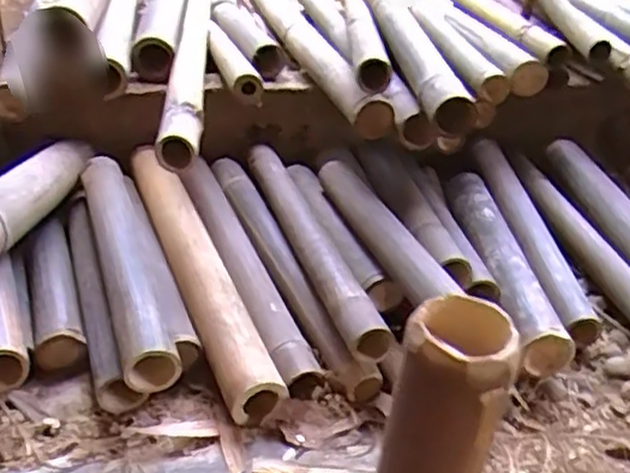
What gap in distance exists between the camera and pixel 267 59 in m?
1.328

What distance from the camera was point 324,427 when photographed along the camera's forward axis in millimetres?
911

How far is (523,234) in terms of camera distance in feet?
3.919

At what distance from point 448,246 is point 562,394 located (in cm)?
25.7

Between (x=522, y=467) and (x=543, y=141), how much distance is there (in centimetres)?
82.2

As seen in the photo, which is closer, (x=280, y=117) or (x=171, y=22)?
(x=280, y=117)

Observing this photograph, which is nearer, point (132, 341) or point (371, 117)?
point (132, 341)

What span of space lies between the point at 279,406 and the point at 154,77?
68.6cm

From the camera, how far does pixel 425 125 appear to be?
106.1 cm

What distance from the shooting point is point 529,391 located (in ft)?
3.191

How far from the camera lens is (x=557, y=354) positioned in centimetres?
94.6

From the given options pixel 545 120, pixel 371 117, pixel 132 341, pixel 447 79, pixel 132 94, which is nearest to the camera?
pixel 132 341

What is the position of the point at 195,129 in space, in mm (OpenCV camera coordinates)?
(-163, -146, 984)

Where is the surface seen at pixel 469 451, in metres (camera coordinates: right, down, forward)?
(0.076, 0.106, 0.352)

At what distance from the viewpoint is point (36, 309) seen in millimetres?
1002

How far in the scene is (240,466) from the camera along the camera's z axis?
85.3 centimetres

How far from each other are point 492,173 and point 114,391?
2.529ft

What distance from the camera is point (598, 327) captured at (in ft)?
3.528

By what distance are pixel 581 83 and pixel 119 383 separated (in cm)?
104.2

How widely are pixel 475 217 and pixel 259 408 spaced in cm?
53.1

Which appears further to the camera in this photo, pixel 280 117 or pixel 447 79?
pixel 280 117

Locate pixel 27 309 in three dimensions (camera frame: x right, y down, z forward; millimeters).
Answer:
(-392, 99, 991)

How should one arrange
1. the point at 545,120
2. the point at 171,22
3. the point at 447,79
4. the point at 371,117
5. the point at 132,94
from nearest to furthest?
the point at 447,79 < the point at 371,117 < the point at 132,94 < the point at 545,120 < the point at 171,22
